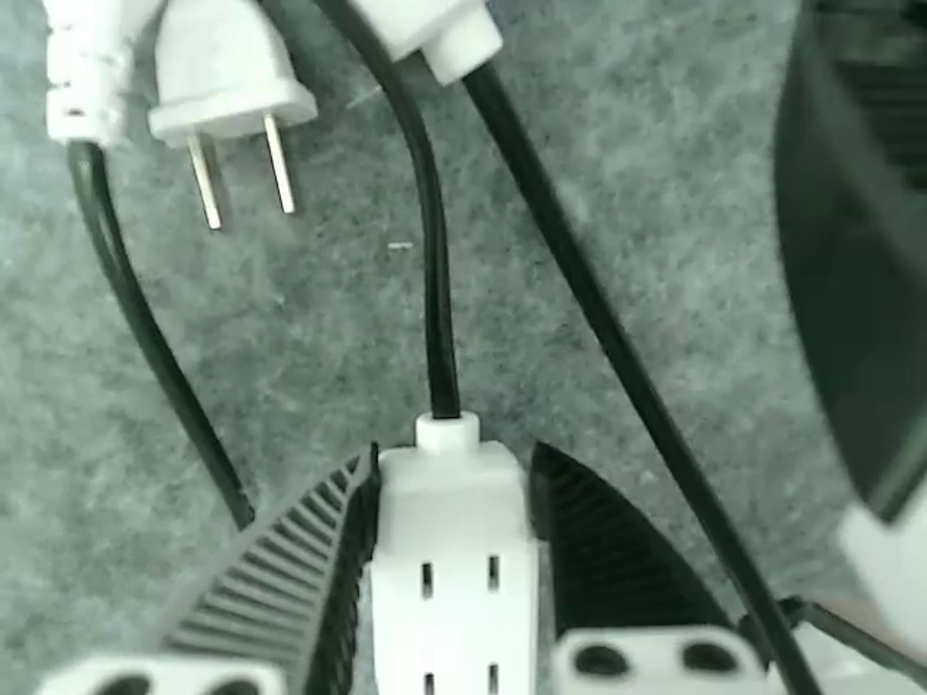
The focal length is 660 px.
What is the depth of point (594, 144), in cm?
10.5
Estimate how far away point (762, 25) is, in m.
0.10
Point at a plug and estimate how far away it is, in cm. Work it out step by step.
Pixel: (226, 80)
Endpoints: (149, 114), (316, 114)
Apparent span = 316 - 149 = 167 px
Real span: about 2.3 cm
Distance from the camera = focal length * real span / apparent span = 660 * 2.3 / 167 = 9.1 cm
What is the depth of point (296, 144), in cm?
10.1
